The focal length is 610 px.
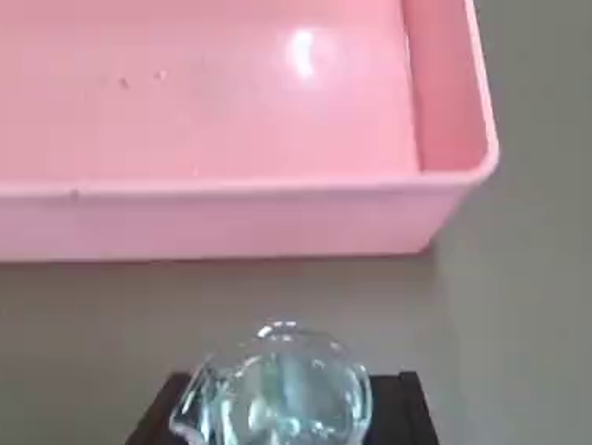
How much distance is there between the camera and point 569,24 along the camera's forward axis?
0.374 m

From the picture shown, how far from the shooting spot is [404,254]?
0.318 meters

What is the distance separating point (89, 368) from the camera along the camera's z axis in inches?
11.88

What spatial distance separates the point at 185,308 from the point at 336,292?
7.6cm

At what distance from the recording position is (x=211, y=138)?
0.347 meters

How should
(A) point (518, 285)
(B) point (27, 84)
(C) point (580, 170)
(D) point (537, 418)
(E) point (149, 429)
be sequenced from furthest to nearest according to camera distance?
(B) point (27, 84) > (C) point (580, 170) > (A) point (518, 285) > (D) point (537, 418) > (E) point (149, 429)

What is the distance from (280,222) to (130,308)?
0.331 feet

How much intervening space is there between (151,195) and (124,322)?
0.350ft

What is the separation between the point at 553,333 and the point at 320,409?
199 mm

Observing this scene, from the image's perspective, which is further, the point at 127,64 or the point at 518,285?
the point at 127,64

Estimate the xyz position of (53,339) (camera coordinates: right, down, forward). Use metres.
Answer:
(-0.119, 0.057, 0.308)

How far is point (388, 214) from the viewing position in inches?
9.99

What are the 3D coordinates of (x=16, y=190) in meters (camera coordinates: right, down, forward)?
(-0.100, -0.012, 0.226)

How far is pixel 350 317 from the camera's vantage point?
1.004ft

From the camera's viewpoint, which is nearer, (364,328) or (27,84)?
(364,328)

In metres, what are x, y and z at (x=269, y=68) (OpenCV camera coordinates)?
(-0.015, -0.092, 0.365)

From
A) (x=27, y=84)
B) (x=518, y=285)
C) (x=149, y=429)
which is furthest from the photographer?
(x=27, y=84)

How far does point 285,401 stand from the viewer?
0.471 feet

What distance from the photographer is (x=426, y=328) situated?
302 millimetres

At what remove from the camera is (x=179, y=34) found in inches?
14.85

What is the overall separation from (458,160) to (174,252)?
0.470 ft

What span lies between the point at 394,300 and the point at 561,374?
0.088m

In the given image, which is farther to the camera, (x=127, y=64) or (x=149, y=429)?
(x=127, y=64)
